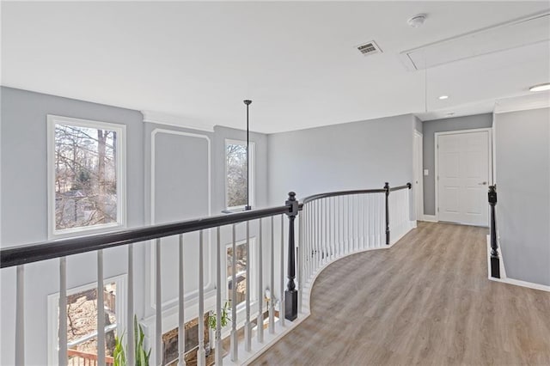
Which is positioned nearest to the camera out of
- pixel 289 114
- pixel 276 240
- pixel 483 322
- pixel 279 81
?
pixel 483 322

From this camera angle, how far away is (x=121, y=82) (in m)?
3.09

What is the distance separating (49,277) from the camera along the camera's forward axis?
11.3ft

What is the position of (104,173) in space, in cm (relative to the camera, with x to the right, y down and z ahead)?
(-258, -15, 412)

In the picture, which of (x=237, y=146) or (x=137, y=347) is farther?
(x=237, y=146)

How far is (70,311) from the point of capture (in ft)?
11.8

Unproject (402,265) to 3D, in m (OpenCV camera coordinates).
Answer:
(1.55, 1.00, 3.31)

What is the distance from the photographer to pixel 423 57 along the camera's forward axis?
97.8 inches

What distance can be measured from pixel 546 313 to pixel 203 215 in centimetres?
489

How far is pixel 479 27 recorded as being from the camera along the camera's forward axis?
200cm

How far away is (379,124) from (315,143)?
1.50 m

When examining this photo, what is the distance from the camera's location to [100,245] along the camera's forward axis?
40.1 inches

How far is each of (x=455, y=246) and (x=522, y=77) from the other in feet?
7.82

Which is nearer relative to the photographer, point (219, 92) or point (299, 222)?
point (299, 222)

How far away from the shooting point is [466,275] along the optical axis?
9.70 feet

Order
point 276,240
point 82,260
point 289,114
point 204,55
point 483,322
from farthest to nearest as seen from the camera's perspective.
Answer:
point 276,240, point 289,114, point 82,260, point 204,55, point 483,322

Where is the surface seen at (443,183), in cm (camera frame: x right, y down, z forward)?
(374, 1, 604)

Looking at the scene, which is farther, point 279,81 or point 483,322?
point 279,81

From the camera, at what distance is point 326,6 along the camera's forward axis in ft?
5.82

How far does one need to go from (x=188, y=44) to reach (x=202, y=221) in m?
1.64

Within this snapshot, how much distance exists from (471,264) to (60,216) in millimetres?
5308

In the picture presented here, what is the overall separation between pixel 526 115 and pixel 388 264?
2.97 metres

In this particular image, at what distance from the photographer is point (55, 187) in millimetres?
3582
